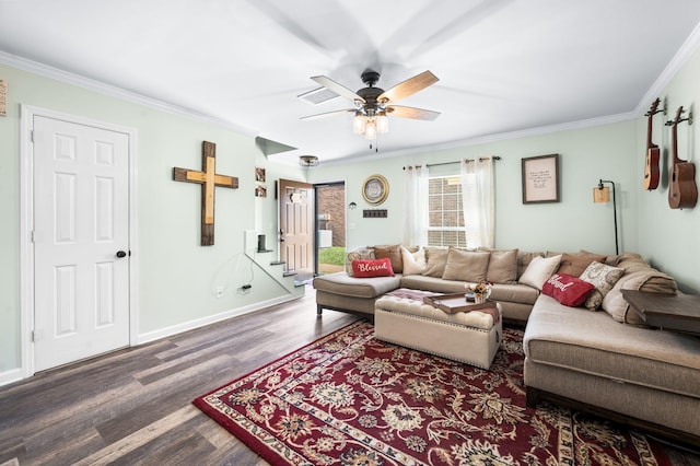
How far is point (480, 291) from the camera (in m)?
2.809
